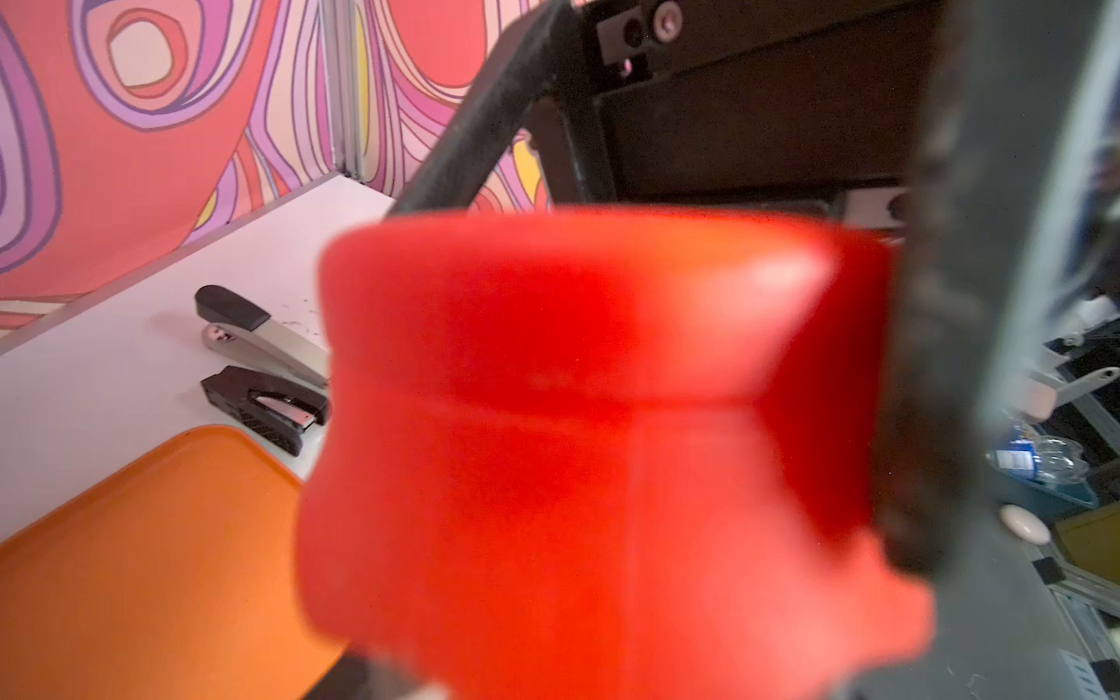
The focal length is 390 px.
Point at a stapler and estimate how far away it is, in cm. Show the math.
Pixel: (270, 404)
Edge pixels: (221, 372), (309, 426)
Apparent size = √((309 − 221)² + (426 − 372)²) = 103 px
True size ≈ 9.8 cm
Depth = focal length × true size / apparent size = 390 × 9.8 / 103 = 37.1 cm
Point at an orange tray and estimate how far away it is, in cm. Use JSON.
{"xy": [149, 604], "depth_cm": 27.4}
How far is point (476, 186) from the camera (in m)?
0.076
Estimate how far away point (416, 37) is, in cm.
58.8
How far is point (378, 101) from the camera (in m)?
0.663
